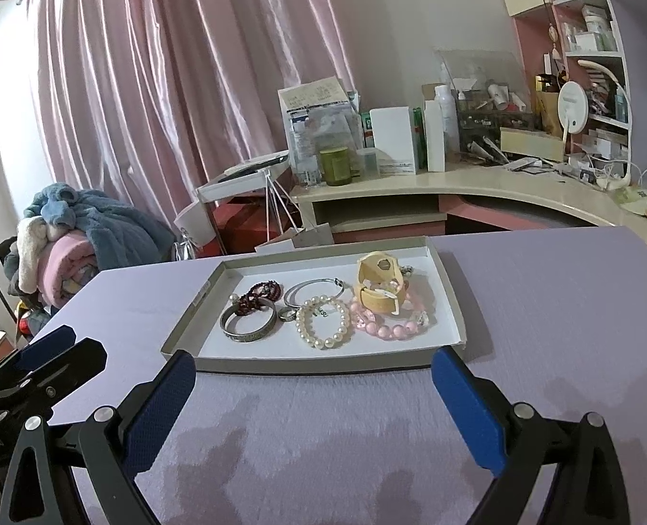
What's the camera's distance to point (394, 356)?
About 22.1 cm
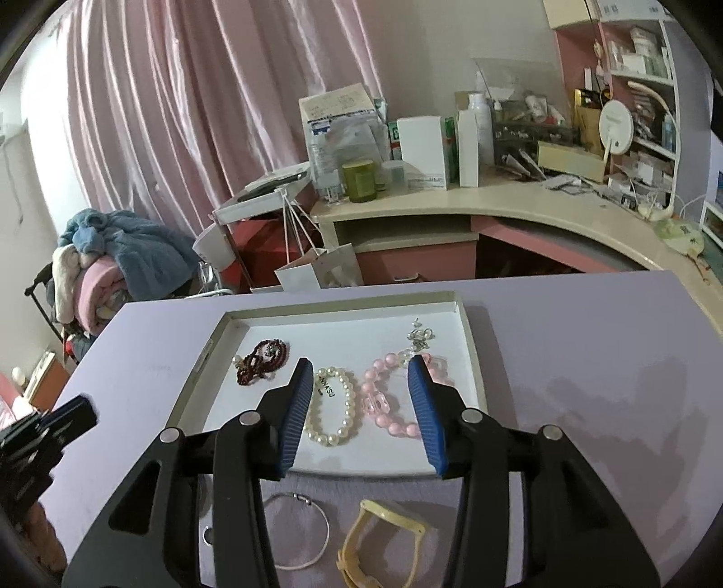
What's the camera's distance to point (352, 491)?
About 17.5 cm
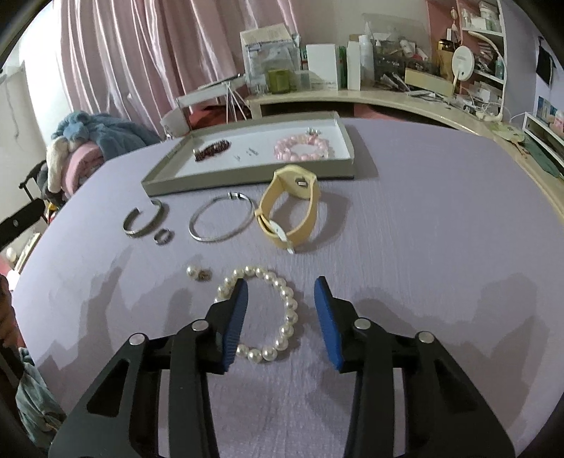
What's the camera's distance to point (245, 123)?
About 38.2 cm
